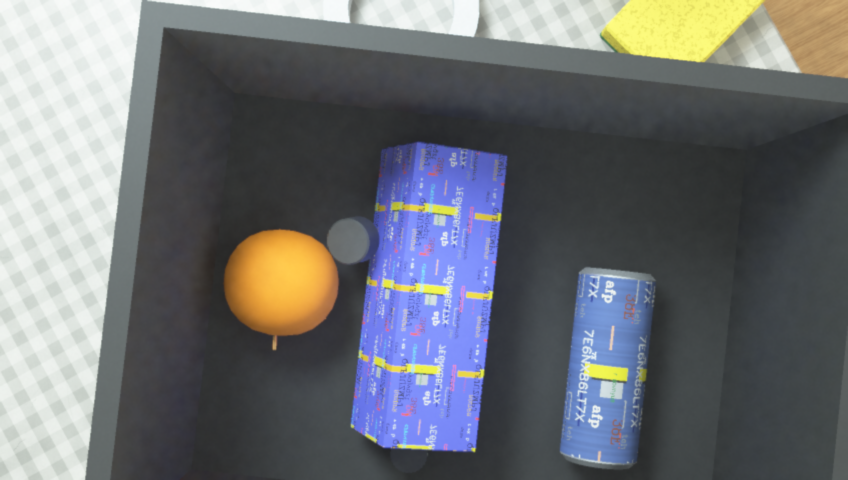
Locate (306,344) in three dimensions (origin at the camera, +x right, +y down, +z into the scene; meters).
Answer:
(-0.085, 0.075, 0.782)

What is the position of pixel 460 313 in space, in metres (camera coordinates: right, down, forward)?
(0.024, 0.048, 0.707)

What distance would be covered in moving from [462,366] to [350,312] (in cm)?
11.2

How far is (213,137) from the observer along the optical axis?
728 millimetres

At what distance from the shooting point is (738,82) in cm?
56.9

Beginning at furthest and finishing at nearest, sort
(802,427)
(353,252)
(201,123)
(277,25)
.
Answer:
(353,252) → (201,123) → (802,427) → (277,25)

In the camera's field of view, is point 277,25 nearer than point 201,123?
Yes

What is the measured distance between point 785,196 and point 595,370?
0.552 ft

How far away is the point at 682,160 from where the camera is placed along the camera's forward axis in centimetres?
78.5

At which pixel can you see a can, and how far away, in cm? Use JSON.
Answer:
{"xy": [607, 368], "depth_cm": 72.9}

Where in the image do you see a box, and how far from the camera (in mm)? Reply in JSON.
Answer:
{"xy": [429, 297], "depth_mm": 700}

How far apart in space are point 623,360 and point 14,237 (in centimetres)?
44.4

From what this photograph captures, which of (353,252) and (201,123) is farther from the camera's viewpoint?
(353,252)

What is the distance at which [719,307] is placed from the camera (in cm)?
78.3

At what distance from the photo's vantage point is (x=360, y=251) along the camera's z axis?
72.9 cm

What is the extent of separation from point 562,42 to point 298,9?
194 millimetres

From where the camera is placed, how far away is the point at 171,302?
0.658 metres

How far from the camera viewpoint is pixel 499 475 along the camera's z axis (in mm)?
780

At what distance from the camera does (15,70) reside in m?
0.789
